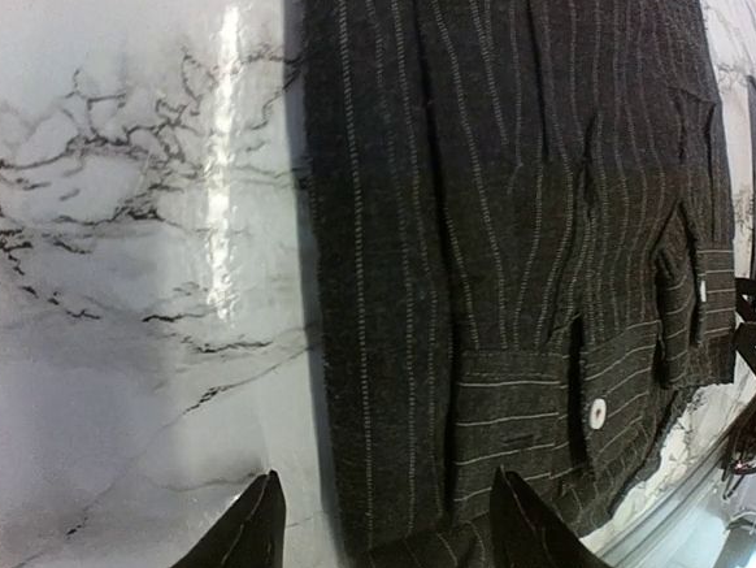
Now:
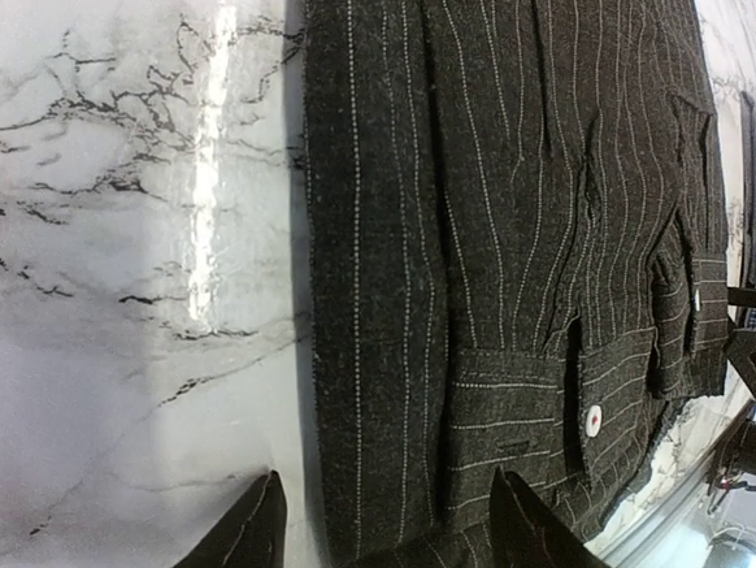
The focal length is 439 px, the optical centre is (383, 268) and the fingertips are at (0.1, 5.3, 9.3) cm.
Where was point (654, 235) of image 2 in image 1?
[655, 231]
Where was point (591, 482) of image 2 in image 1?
[595, 473]
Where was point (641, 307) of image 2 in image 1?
[644, 301]
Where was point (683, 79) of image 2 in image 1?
[686, 71]
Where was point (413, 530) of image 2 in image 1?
[422, 521]
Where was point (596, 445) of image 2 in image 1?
[601, 436]
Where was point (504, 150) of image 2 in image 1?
[501, 159]
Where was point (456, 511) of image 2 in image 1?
[463, 502]
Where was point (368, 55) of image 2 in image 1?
[363, 81]
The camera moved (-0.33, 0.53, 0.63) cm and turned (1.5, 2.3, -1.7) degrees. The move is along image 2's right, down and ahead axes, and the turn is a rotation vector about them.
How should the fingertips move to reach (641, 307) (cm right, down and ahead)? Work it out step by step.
Match in image 1: (644, 301)
Lens distortion: too large to triangulate
Estimated depth: about 15.5 cm
Right of the camera: about 10.3 cm
Down from the camera: about 1.5 cm
Offset = (right, down, depth) - fingertips = (10.3, 1.5, 15.5) - (0.1, 5.3, 9.3) = (10.2, -3.8, 6.2) cm
Between the fingers? no
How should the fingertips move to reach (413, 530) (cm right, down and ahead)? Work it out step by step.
Match in image 1: (422, 521)
Lens distortion: large, but it has little effect on this depth
With the camera's turn undone = (422, 521) rotated by (-1.5, -2.3, 1.7) degrees = (397, 537)
Shift in x = 397 - 413 = -16 px
Pixels from centre = 397 - 383 = 14 px
Depth = (focal length * move right - pixels from centre * move ahead) / shift = (439 * (-0.33) - 14 * 0.63) / (-16) = (-144.87 - 8.82) / (-16) = -153.69 / (-16) = 9.6 cm
Right of the camera: about 0.8 cm
Down from the camera: about 6.5 cm
Offset = (right, down, depth) - fingertips = (0.8, 6.5, 9.6) - (0.1, 5.3, 9.3) = (0.7, 1.2, 0.3) cm
Between the fingers? maybe
